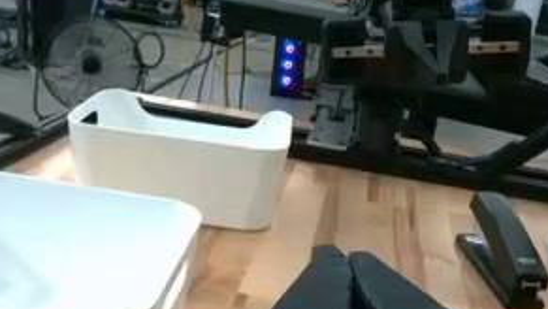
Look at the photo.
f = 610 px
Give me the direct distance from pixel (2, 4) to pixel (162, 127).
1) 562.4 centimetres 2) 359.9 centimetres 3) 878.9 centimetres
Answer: 2) 359.9 centimetres
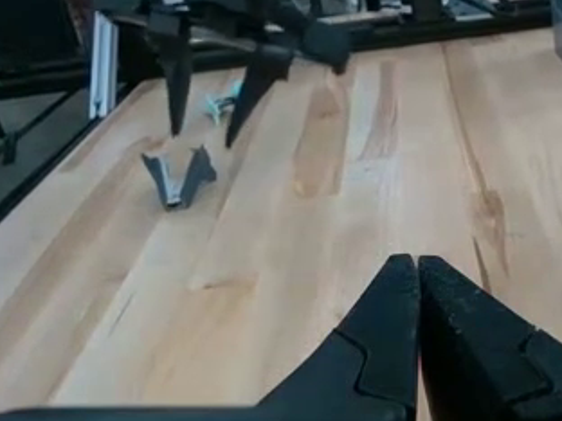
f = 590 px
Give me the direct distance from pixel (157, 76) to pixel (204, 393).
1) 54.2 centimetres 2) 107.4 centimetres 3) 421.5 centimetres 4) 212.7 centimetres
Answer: 1) 54.2 centimetres
